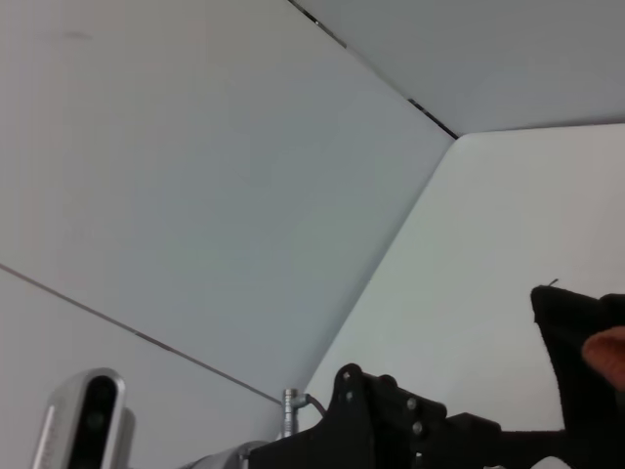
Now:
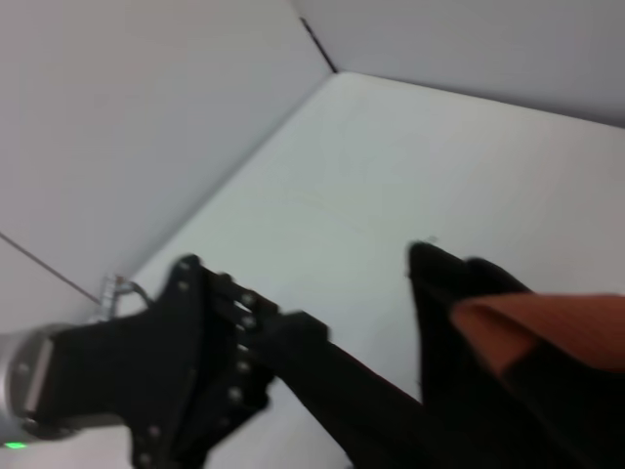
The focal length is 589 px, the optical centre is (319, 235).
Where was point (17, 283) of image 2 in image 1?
[213, 403]
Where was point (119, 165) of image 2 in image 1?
[277, 277]
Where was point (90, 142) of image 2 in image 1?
[248, 263]
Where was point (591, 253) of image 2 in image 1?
out of view
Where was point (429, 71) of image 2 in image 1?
[547, 112]
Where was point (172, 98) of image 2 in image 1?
[309, 205]
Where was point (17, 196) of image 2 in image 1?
[198, 325]
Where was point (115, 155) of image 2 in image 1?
[271, 269]
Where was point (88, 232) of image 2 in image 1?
[263, 343]
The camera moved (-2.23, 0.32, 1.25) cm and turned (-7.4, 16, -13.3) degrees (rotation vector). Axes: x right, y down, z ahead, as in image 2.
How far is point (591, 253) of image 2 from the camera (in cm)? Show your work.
Same point in image 1: out of view, so can't triangulate
Estimated depth ~ 39.9 cm
